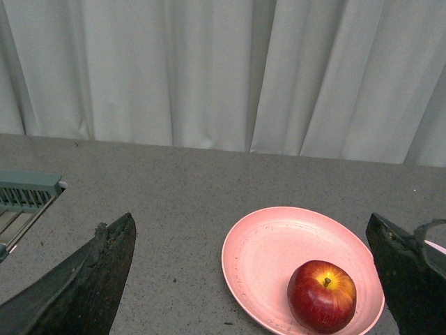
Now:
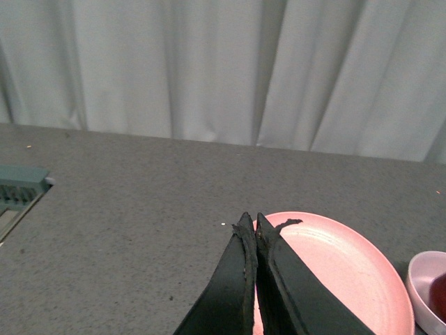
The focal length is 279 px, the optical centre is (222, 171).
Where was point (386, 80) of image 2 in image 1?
[364, 90]
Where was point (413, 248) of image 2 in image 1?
hidden
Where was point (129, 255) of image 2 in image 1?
[136, 245]
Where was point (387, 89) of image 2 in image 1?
[365, 98]
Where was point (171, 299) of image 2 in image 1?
[174, 281]
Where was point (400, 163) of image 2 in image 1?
[382, 165]
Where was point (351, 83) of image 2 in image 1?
[333, 93]
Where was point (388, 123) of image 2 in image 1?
[368, 129]
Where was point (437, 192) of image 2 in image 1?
[414, 190]
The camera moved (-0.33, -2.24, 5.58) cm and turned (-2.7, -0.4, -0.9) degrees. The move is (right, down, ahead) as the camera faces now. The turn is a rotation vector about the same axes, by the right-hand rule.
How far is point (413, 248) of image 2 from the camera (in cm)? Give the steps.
Same point in image 1: hidden, so can't triangulate
Estimated depth: about 43.6 cm
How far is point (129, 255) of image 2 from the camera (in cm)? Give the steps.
Same point in image 1: (136, 245)
Lens distortion: small
With the camera's turn undone = (136, 245) rotated by (2.7, 0.4, 0.9) degrees = (138, 230)
Shift in y = 230 - 255 = -25 px
Pixels from centre = 230 - 171 = 59 px
Depth = (focal length * move down - pixels from centre * move ahead) / shift = (279 * (-2.24) - 59 * 5.58) / (-25) = (-624.96 - 329.22) / (-25) = -954.18 / (-25) = 38.2 cm
